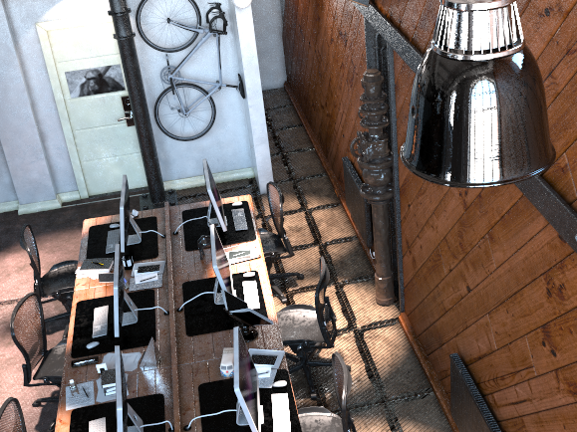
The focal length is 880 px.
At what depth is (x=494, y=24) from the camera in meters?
2.32

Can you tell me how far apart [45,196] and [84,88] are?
1.46m

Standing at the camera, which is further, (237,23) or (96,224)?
(237,23)

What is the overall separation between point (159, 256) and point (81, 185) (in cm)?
326

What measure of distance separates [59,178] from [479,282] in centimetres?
685

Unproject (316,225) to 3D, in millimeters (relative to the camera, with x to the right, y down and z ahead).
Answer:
(322, 111, 10158)

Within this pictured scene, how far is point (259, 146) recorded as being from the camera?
10.7m

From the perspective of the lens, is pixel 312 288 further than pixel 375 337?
Yes

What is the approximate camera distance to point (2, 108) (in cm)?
1055

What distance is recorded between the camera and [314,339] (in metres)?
7.45

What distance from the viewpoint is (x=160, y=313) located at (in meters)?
7.58

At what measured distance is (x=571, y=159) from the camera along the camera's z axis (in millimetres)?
4095

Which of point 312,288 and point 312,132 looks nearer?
point 312,288

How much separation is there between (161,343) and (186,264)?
1.21m

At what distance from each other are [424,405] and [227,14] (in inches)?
212

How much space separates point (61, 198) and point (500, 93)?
9612 millimetres

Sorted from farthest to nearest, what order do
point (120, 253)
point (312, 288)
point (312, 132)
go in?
point (312, 132), point (312, 288), point (120, 253)

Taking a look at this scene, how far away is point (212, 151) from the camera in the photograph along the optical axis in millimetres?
11229

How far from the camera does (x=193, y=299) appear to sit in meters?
7.71

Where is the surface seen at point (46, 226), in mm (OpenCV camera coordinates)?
(-2912, 133, 10809)

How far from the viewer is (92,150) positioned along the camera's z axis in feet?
36.5

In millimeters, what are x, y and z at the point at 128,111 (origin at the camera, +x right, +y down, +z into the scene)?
(-1947, -1260, 10952)

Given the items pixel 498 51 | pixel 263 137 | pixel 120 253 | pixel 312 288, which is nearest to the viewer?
pixel 498 51
